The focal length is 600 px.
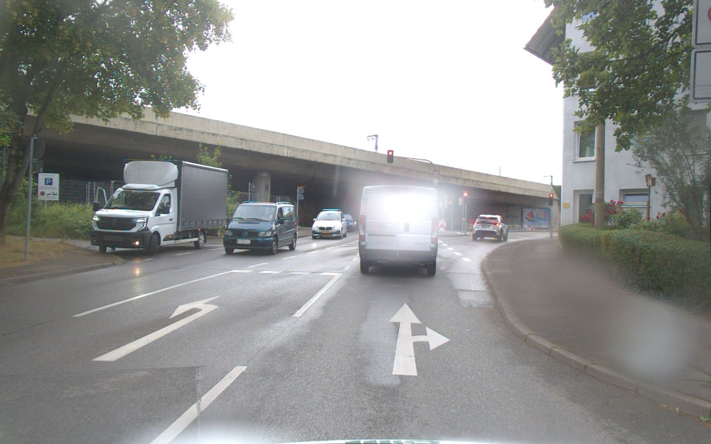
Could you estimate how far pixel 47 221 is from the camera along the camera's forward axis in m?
26.5

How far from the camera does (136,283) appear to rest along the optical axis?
1319 centimetres

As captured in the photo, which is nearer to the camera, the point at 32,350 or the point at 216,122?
the point at 32,350

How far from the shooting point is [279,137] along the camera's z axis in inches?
1913

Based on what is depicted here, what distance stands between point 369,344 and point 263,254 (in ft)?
48.4

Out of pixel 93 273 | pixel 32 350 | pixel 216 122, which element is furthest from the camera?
pixel 216 122

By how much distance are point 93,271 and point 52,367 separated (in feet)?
32.6

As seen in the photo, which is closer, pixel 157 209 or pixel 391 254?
pixel 391 254

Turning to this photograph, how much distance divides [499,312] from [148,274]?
920 cm

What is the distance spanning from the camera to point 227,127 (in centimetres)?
4508

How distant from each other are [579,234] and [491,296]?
21.2 feet

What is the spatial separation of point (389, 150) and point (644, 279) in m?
38.9

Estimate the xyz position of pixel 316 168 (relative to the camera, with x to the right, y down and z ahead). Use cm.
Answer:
(-414, -432, 5466)

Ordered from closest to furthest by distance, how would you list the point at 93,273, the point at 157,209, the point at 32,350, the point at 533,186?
the point at 32,350 → the point at 93,273 → the point at 157,209 → the point at 533,186

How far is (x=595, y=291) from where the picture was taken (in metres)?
11.8

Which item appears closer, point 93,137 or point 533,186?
point 93,137

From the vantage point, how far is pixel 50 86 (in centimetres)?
1826

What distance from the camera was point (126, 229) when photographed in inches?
775

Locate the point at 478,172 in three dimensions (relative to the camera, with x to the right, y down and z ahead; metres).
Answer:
(13.66, -5.05, 69.34)

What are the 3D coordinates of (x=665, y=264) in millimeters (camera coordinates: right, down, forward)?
(5095, 742, 10024)

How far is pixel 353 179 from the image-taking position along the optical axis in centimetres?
5838

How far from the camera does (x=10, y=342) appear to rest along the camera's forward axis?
7.32 metres

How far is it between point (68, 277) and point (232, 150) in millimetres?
33642
